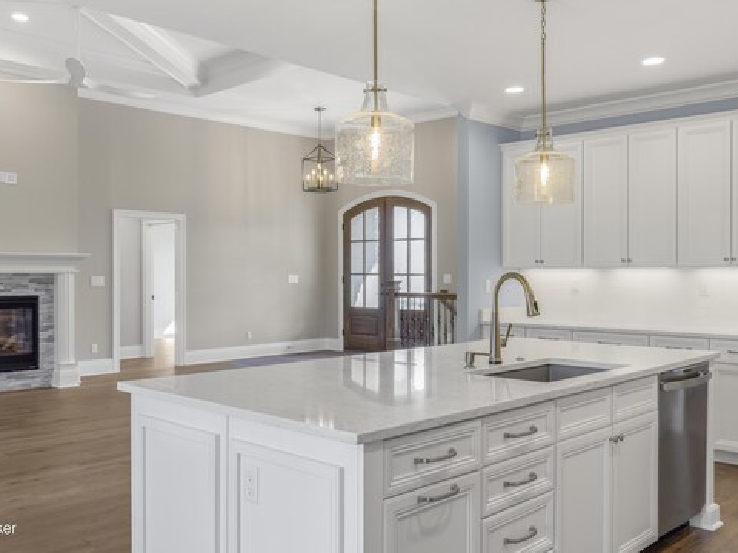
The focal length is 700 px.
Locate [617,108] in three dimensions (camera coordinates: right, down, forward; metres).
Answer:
(2.16, -1.47, 6.12)

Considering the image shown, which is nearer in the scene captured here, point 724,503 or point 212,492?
point 212,492

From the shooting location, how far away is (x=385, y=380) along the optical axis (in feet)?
9.09

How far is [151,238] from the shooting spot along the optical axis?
10596 mm

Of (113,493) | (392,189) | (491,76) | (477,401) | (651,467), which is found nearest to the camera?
(477,401)

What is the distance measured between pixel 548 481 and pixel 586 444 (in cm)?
30

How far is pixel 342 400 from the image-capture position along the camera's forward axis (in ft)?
7.64

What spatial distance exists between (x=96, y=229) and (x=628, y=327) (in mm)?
5886

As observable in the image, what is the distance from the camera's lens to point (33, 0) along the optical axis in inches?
227

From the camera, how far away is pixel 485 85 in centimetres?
566

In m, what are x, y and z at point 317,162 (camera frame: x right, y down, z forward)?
(-0.71, -1.59, 9.70)

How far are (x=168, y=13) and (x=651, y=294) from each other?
435 centimetres

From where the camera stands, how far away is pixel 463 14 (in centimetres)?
411

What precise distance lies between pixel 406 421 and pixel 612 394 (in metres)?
1.35

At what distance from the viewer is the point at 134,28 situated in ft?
24.8

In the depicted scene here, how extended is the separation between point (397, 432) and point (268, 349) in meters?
8.05

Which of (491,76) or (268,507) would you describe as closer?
(268,507)

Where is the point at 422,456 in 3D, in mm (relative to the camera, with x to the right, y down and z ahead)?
(154, 526, 2039)

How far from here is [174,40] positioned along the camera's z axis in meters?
7.42

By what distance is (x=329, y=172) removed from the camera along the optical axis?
29.9 ft

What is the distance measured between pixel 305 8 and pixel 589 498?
2.99 m

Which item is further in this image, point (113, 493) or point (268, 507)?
point (113, 493)

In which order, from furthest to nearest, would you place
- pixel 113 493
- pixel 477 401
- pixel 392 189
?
pixel 392 189
pixel 113 493
pixel 477 401
